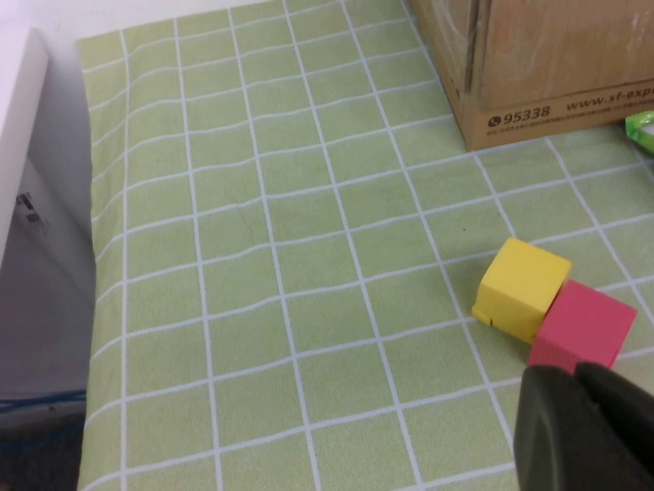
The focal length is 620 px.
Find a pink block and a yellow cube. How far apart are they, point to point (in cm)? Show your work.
Pink block: pixel (587, 324), depth ≈ 30.1 cm
Yellow cube: pixel (525, 276), depth ≈ 32.0 cm
Gap across the image ≈ 3.2 cm
Depth gap = 32.0 - 30.1 = 1.9 cm
Distance = sqrt(gap across the image^2 + depth gap^2) = sqrt(3.2^2 + 1.9^2) = 3.7 cm
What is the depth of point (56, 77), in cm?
58.6
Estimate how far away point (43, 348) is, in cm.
95.4
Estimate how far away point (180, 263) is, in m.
0.396
